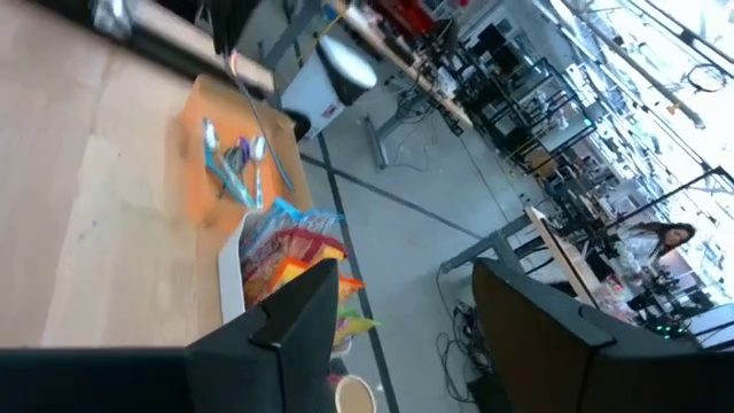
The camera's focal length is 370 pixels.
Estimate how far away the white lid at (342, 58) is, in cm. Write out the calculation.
Real size ≈ 42.4 cm
Endpoints: (320, 41), (375, 84)
Size in the image = √((375 − 320)² + (84 − 41)²) = 70 px
Distance = focal length × real size ÷ size in the image = 370 × 42.4 ÷ 70 = 224.1 cm
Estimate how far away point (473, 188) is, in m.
4.939
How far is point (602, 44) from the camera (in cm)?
493.8
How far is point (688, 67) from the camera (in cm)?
435.9
